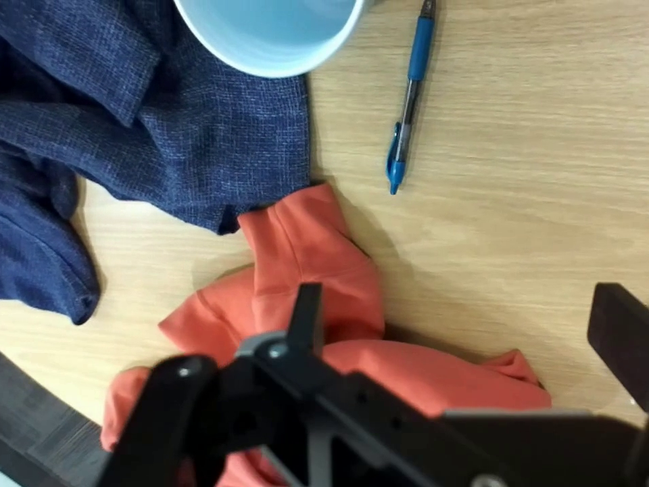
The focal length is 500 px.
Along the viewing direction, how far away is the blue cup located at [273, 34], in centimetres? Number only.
27.2
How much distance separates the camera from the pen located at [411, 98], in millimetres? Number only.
338
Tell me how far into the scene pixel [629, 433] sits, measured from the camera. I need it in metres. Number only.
0.087
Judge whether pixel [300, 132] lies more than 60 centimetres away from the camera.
No.
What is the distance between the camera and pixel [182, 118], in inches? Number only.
15.1
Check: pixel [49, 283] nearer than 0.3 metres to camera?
No.
